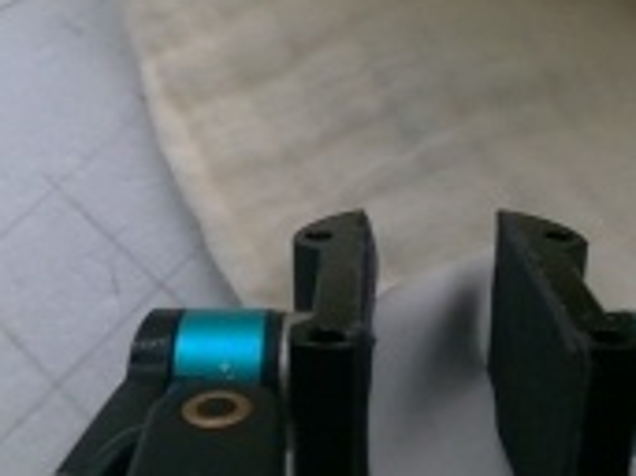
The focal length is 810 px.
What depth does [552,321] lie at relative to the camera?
0.074 m

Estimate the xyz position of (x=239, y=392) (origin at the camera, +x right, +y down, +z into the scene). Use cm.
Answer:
(-0.7, 1.4, 7.1)

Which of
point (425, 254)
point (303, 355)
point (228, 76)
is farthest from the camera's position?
point (228, 76)

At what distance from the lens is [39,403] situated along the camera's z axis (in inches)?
4.43

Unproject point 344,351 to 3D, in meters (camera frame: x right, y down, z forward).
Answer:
(0.002, 0.010, 0.069)

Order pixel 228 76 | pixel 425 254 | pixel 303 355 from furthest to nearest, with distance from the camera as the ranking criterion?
pixel 228 76, pixel 425 254, pixel 303 355

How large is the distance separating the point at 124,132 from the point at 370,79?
0.041 m

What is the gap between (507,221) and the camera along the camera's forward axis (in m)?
0.092

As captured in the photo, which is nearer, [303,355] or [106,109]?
[303,355]

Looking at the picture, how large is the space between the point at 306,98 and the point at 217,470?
0.216 ft

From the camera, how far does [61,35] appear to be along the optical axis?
5.47 inches

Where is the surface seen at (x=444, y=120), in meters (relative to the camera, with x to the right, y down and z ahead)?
(0.018, -0.016, 0.113)

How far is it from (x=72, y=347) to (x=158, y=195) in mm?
26

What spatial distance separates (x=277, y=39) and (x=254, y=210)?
0.083ft

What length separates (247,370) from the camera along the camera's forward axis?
0.255 ft

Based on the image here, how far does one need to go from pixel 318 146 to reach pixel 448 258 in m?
0.025

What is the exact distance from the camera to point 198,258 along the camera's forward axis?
12.0 centimetres

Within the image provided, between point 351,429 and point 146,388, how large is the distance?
0.069ft

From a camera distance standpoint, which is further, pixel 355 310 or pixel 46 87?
pixel 46 87

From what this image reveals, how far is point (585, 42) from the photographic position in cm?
12.8

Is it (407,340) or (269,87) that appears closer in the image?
(407,340)

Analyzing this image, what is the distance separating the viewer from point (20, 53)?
0.138 m

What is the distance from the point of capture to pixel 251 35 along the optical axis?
0.120 metres
